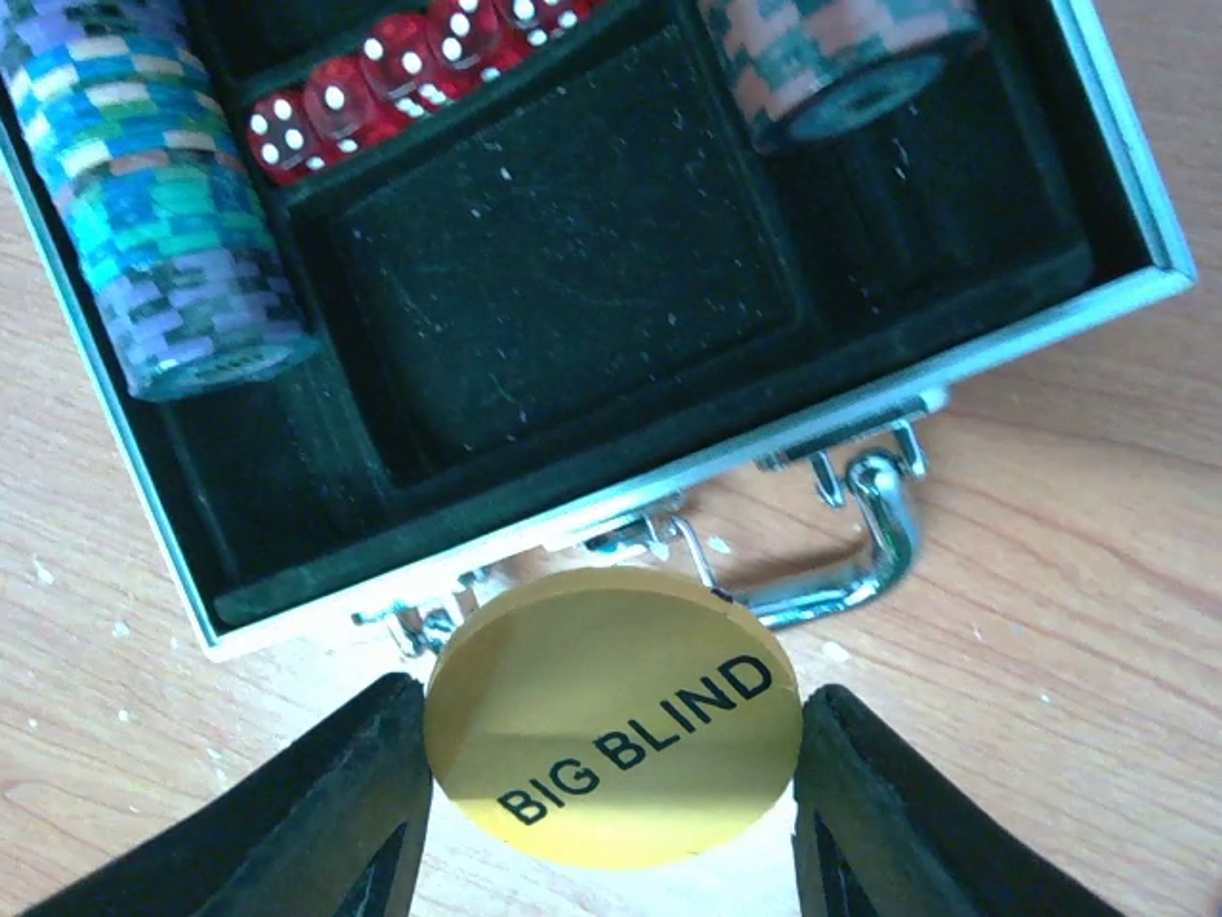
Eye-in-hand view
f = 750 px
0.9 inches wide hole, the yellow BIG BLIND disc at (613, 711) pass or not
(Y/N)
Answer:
N.
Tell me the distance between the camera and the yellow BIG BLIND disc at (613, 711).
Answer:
3.5 inches.
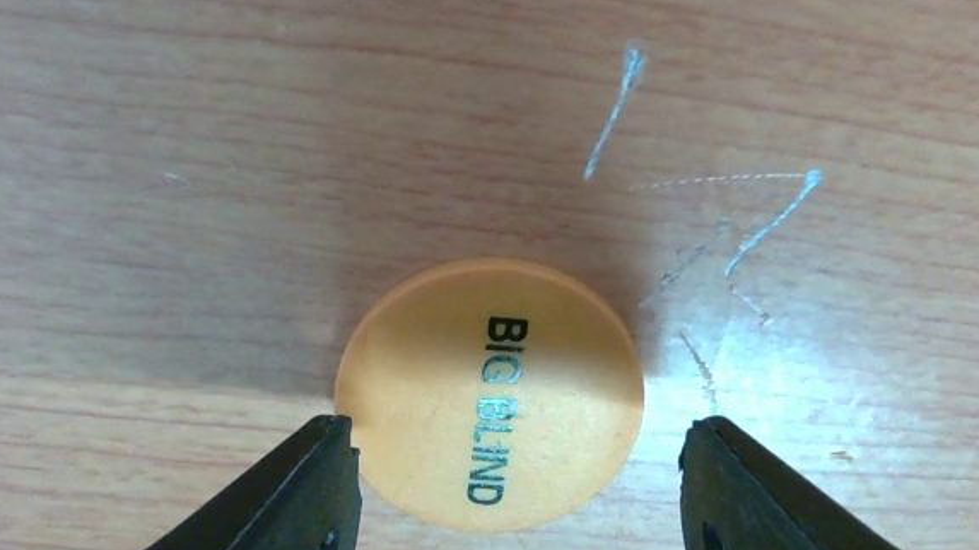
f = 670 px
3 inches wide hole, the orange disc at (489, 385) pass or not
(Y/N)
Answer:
Y.
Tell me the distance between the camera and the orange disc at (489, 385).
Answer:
3.9 inches.
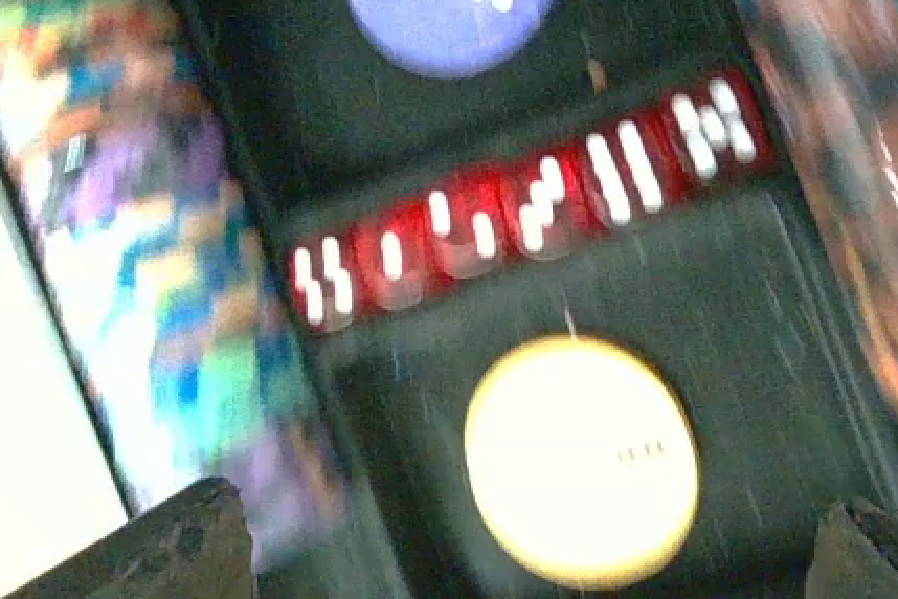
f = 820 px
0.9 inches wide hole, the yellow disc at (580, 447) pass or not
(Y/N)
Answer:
N.
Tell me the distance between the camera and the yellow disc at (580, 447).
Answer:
6.4 inches.
